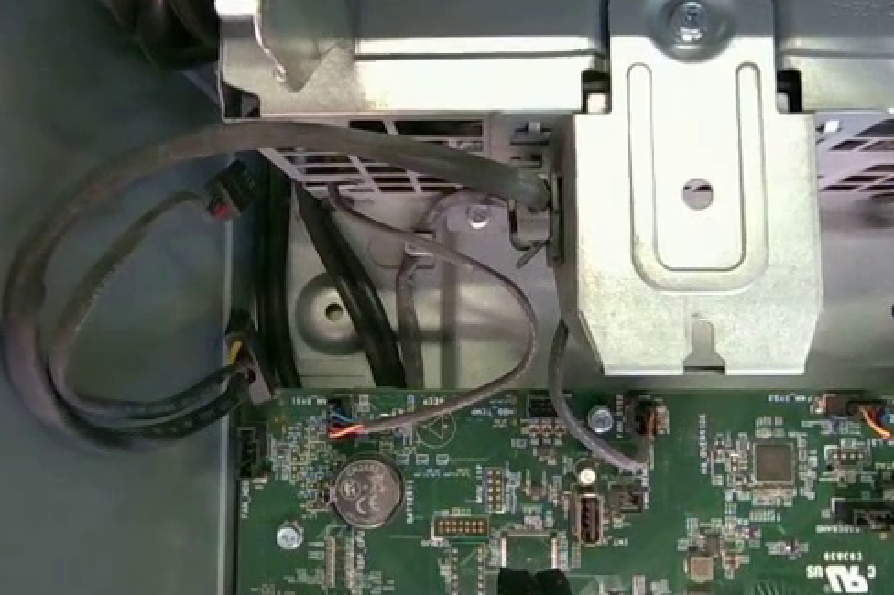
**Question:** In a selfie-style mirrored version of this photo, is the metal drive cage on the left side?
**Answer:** yes

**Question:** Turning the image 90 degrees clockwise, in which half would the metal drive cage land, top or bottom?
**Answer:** bottom

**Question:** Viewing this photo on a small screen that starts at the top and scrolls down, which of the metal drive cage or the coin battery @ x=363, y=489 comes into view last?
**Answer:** the coin battery

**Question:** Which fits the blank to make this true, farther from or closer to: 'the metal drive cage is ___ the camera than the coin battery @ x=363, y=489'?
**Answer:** closer to

